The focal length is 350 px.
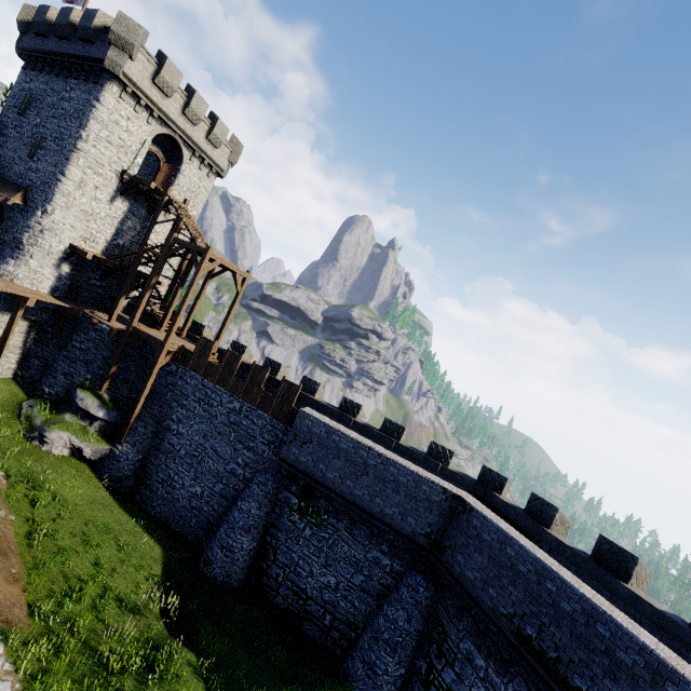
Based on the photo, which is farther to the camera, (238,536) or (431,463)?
(431,463)

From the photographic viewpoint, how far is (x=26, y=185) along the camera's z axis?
21.8m

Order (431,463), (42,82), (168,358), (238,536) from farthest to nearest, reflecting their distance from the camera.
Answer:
(42,82) > (168,358) > (431,463) > (238,536)

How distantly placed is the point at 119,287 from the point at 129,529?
1771 cm

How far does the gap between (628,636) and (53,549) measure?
18.4m

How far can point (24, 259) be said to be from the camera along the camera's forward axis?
20.6 m

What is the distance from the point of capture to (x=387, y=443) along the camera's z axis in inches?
769

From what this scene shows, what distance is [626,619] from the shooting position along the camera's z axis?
929 cm

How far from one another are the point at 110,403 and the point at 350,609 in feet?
55.7

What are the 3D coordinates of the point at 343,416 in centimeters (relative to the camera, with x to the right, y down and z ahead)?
(-10, 420, 2050)

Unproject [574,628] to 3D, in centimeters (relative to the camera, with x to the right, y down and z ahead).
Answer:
(636, 785, 957)

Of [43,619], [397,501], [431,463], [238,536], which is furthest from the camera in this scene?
[431,463]

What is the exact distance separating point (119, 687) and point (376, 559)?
9.63 meters

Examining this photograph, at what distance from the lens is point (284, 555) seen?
54.7ft

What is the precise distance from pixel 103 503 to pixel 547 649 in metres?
18.9

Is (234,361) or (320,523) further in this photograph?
(234,361)

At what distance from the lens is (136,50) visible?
818 inches

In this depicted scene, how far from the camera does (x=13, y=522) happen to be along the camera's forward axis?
41.9 feet

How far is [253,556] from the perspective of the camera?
55.5ft

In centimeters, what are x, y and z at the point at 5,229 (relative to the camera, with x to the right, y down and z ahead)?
(-2139, -731, 2177)

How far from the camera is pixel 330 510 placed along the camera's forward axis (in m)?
16.2

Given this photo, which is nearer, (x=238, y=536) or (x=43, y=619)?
(x=43, y=619)

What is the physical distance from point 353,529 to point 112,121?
91.1 feet
